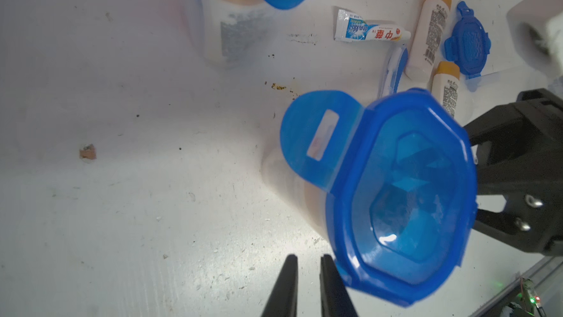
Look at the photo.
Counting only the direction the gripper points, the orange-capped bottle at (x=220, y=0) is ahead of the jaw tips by 5 centimetres.
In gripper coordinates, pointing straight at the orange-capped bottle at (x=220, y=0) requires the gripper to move up.
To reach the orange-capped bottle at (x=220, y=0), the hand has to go left.
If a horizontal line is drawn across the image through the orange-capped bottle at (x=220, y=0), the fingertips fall below it.
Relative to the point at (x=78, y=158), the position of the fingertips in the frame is lower.
